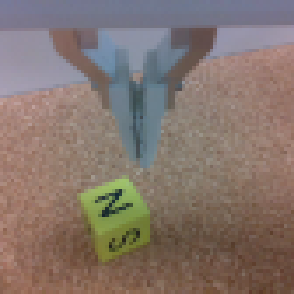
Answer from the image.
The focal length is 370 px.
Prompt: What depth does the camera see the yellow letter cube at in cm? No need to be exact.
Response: roughly 23 centimetres

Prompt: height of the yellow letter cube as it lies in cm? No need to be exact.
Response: roughly 4 centimetres

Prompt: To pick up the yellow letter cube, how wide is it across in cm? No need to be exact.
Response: roughly 4 centimetres

